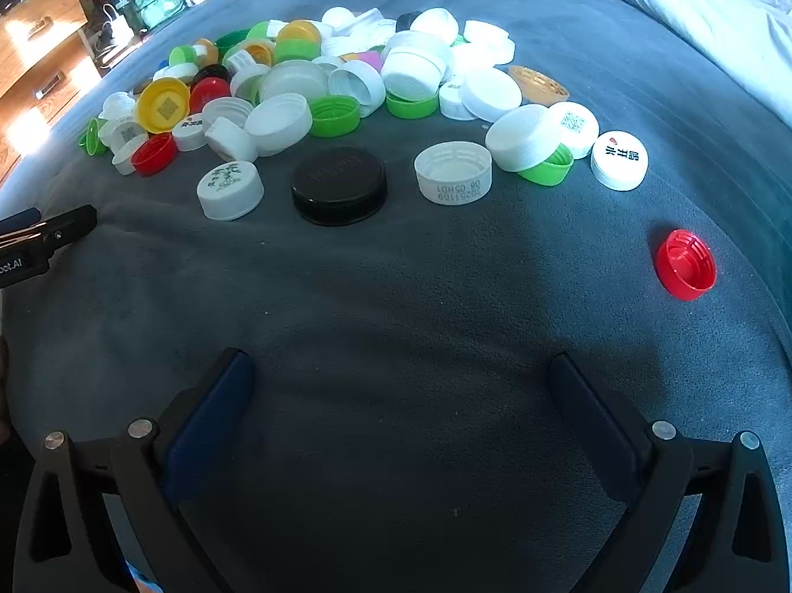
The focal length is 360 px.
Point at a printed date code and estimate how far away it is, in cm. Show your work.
Location: (458, 190)
Edges: (437, 195), (481, 189)
Apparent span = √((481 - 437)² + (195 - 189)²) = 44 px
Actual span ≈ 1.8 cm
Distance = focal length × actual span / apparent span = 360 × 1.8 / 44 = 14.7 cm
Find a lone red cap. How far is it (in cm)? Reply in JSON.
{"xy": [687, 265], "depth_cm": 12.1}
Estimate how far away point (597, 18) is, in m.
0.322
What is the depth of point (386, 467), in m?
0.091
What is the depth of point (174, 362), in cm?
10.9
